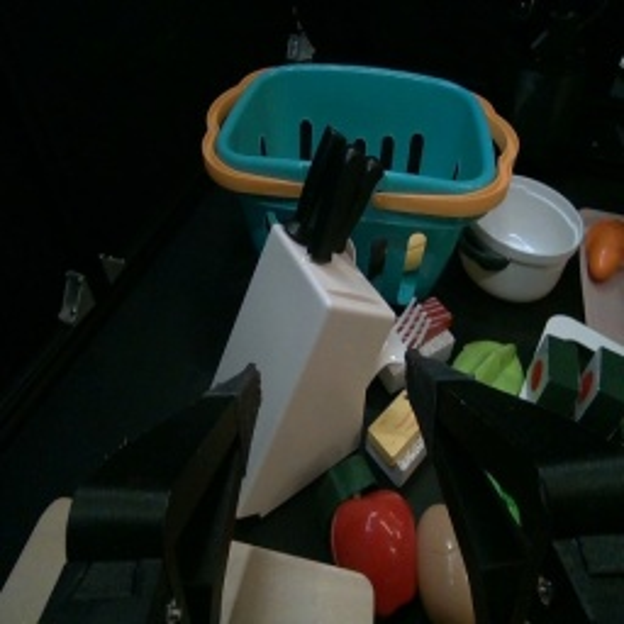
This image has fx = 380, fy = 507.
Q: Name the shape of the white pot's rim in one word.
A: Round
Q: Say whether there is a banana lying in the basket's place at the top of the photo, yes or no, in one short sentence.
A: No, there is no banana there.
Q: What is the depth value of the white bowl at (522, 232)?
A: Looks like 15.7 in.
Q: What's the depth to the point at (564, 361)?
A: The depth is 10.0 in.
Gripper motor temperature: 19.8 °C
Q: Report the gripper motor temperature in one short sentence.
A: The gripper motor temperature is 19.8 °C.
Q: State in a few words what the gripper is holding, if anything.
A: Nothing between the fingertips but a white knife block nearby
Q: Length of the straight line joining the point at (393, 547) and the white bowl at (522, 232)?
A: I get 11.9 in.
Q: What distance is the point at (447, 101) from the camera at?
A: 14.2 in.
